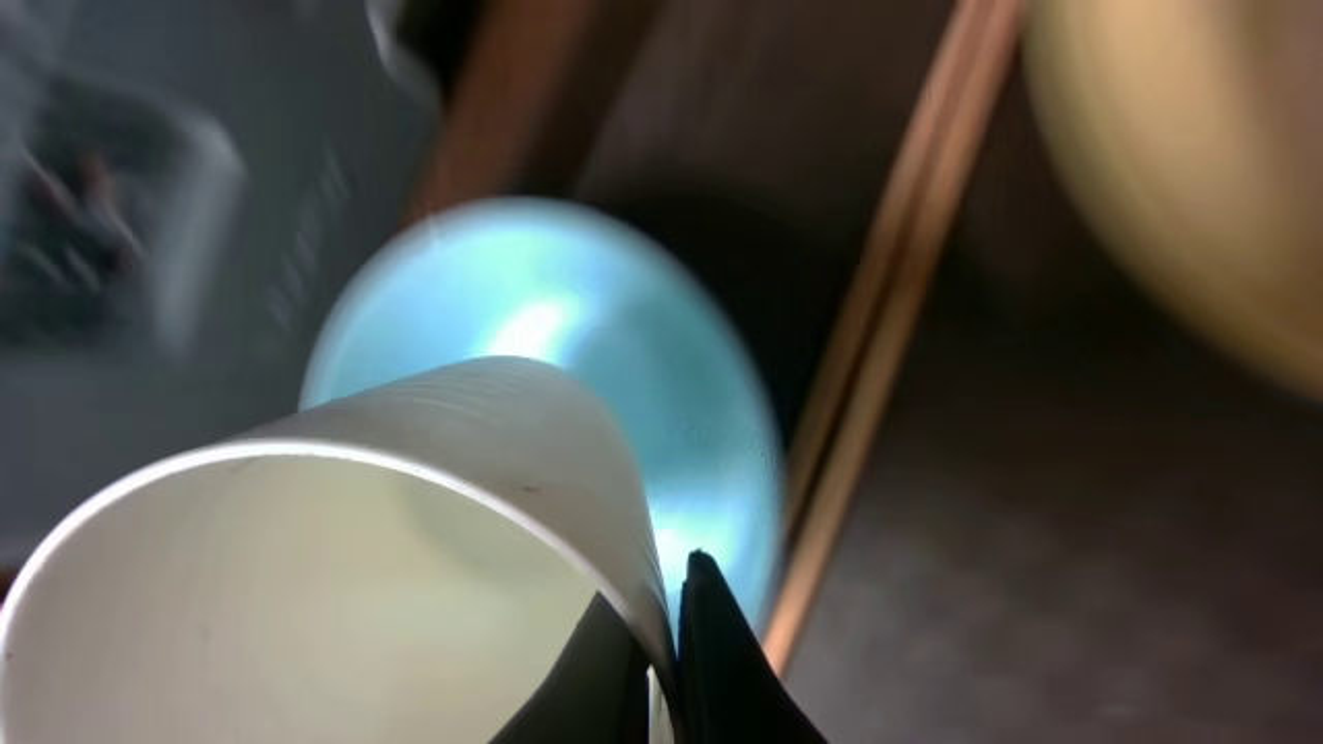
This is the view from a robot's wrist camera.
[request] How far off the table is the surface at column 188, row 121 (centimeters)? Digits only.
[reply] 6.9
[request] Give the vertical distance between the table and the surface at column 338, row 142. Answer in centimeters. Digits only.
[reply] 3.2
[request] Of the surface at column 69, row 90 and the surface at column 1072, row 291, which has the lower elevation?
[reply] surface at column 1072, row 291
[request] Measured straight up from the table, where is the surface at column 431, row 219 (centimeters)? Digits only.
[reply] 0.0
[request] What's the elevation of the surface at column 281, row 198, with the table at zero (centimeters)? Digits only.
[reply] 4.2
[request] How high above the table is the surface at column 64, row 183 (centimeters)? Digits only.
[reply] 8.7
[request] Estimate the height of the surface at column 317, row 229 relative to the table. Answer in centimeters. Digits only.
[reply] 2.9
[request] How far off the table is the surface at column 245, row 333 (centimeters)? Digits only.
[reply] 3.9
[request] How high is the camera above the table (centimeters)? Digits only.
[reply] 17.5
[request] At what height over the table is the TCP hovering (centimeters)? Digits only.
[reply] 8.7
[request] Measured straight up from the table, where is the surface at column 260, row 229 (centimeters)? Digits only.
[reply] 4.5
